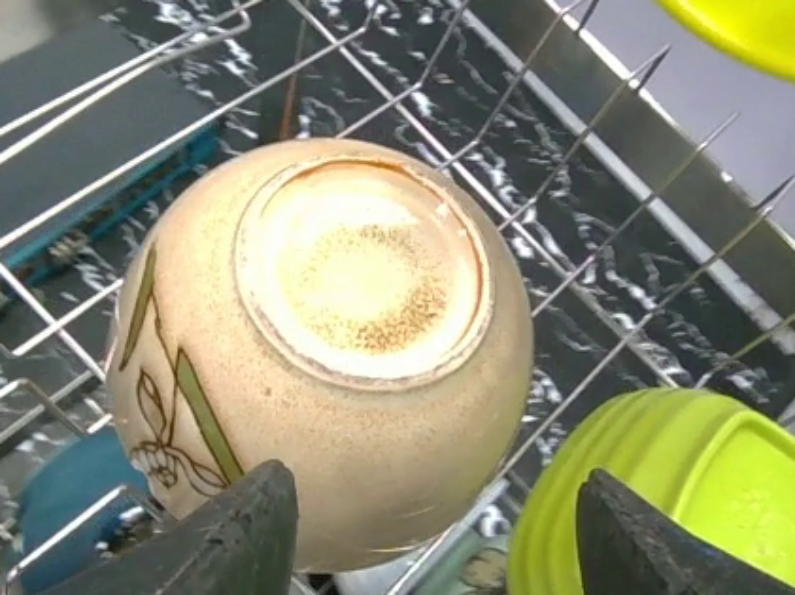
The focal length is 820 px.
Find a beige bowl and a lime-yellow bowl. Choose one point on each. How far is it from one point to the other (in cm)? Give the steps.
Beige bowl: pixel (323, 331), depth ≈ 17.4 cm
Lime-yellow bowl: pixel (692, 448), depth ≈ 22.1 cm
Offset across the image ≈ 9.7 cm
Depth offset = 22.1 − 17.4 = 4.7 cm
Total distance = √(offset across the image² + depth offset²) = √(9.7² + 4.7²) = 10.8 cm
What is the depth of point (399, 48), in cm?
74.5
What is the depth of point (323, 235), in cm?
18.2
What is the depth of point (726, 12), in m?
0.128
